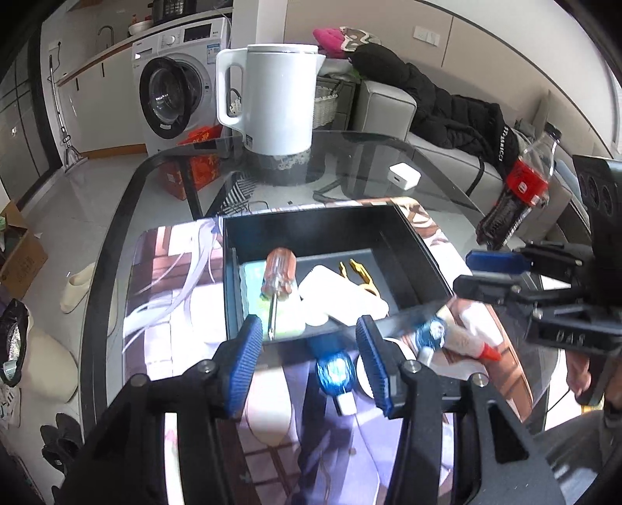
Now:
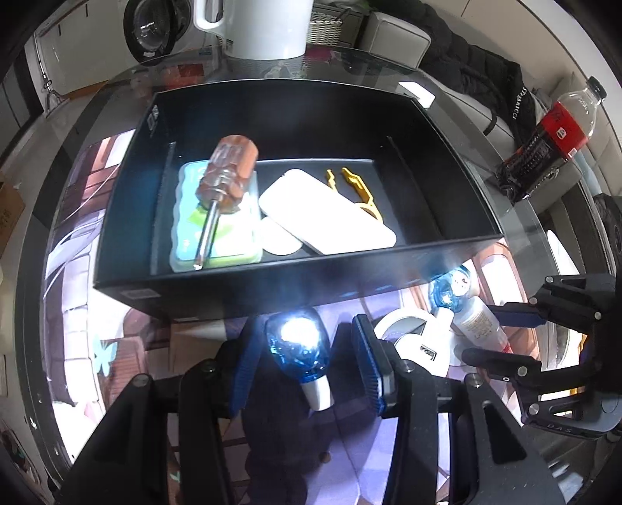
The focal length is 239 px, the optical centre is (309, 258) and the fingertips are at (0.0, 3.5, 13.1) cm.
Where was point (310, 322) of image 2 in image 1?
[344, 360]
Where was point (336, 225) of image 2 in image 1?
[349, 303]
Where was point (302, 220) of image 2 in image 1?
[327, 301]
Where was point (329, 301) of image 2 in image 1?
[354, 348]
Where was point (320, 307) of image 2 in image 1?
[349, 351]
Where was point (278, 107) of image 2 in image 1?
[304, 225]
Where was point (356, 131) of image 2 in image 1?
[357, 231]
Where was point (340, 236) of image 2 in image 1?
[352, 310]
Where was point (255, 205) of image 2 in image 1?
[296, 293]
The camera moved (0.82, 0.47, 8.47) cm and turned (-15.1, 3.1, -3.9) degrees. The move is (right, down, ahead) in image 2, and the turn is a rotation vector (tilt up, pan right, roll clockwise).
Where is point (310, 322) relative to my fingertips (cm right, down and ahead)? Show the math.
In image 1: (344, 360)
Lens distortion: too large to triangulate
Depth ≈ 11.4 cm
Right of the camera = (x − centre x) × depth ÷ focal length = (310 − 309) × 11.4 ÷ 239 = 0.0 cm
Down from the camera = (y − centre y) × depth ÷ focal length = (322 − 258) × 11.4 ÷ 239 = 3.1 cm
From the fingertips = (right, down, depth) − fingertips = (0.0, 3.1, 11.4) − (0.0, 3.5, 13.1) = (0.0, -0.4, -1.7) cm
Is that point where the fingertips would close? yes
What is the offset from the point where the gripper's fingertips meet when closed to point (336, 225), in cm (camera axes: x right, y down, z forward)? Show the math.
In image 1: (349, 303)
Lens distortion: too large to triangulate
Depth ≈ 13.3 cm
Right of the camera = (x − centre x) × depth ÷ focal length = (336 − 309) × 13.3 ÷ 239 = 1.5 cm
Down from the camera = (y − centre y) × depth ÷ focal length = (225 − 258) × 13.3 ÷ 239 = -1.8 cm
From the fingertips = (right, down, depth) − fingertips = (1.5, -1.8, 13.3) − (0.0, 3.5, 13.1) = (1.5, -5.3, 0.2) cm
Is that point where the fingertips would close? no
